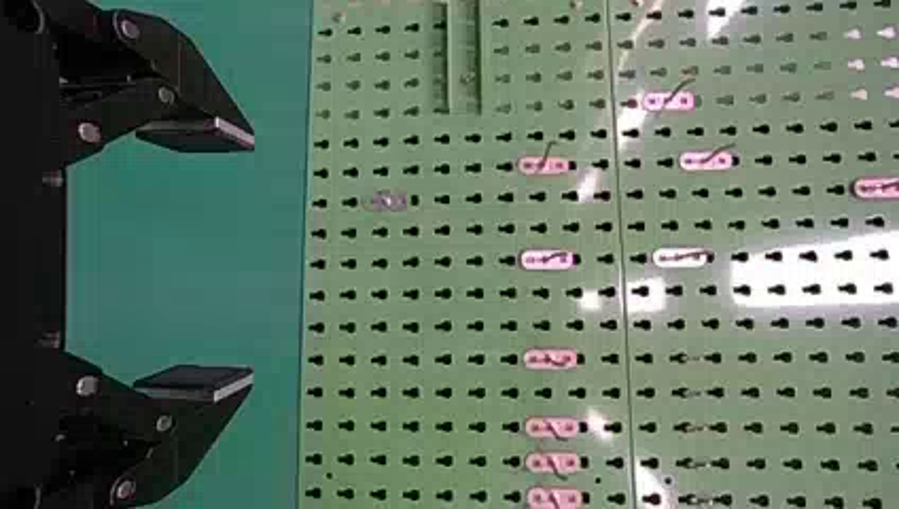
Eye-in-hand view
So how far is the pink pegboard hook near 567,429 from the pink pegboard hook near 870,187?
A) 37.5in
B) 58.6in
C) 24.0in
C)

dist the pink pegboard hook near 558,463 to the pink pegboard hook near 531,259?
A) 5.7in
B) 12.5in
B)

